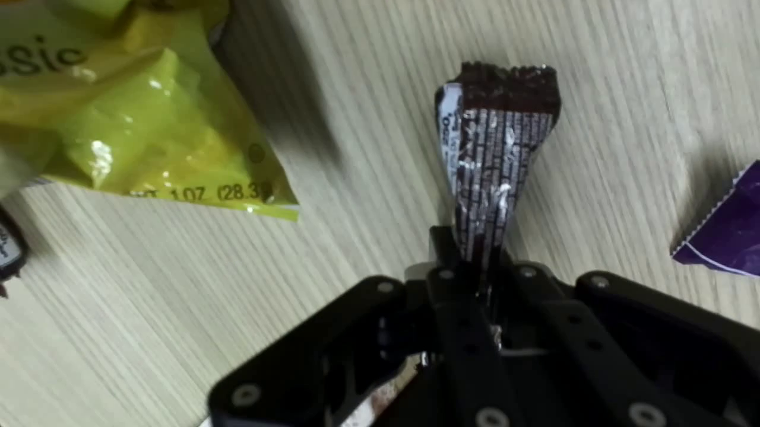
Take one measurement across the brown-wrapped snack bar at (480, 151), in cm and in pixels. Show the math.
Physical size ~ 2.7 cm
Endpoints: (438, 132), (527, 172)
Apparent size = sqrt((527 - 438)**2 + (172 - 132)**2) = 98 px
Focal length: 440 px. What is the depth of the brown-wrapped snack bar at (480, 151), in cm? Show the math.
Depth = focal length * physical size / apparent size = 440 * 2.7 / 98 = 12.1 cm
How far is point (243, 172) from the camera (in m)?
0.136
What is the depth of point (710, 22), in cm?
14.3
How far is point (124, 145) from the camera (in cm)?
12.1
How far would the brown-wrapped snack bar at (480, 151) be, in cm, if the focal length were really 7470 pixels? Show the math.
Depth = focal length * physical size / apparent size = 7470 * 2.7 / 98 = 205.8 cm
